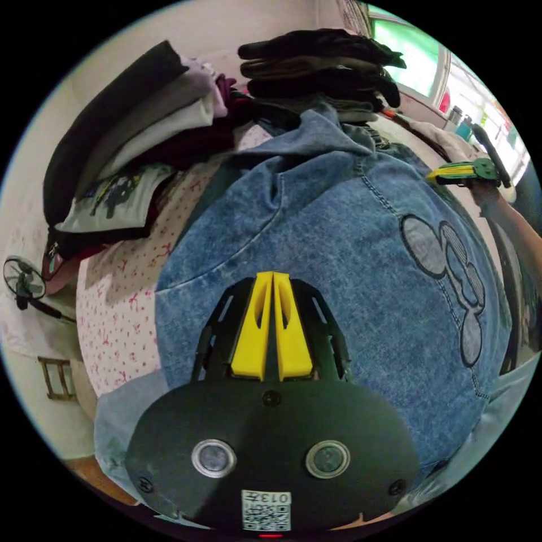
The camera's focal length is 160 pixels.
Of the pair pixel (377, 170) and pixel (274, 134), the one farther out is pixel (274, 134).
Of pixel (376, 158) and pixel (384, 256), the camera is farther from pixel (376, 158).
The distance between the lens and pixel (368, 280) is 6 inches.
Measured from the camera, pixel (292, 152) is 7 inches away.
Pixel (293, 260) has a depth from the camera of 7 inches.
